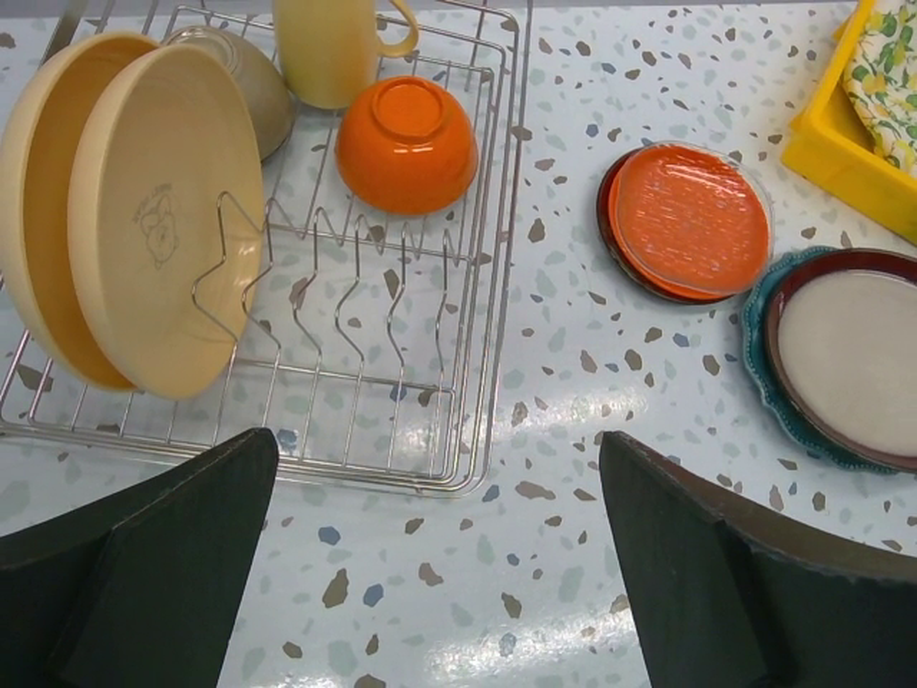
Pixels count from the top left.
Prompt: If the tan plate @ 166,144 were nudged toward the picture's centre line, which way would it travel, right or left? Answer in JSON.
Response: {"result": "right"}

Prompt: After flipping this image so top swaps with bottom, is the tan plate @ 166,144 on the left or right? Answer in JSON.
Response: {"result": "left"}

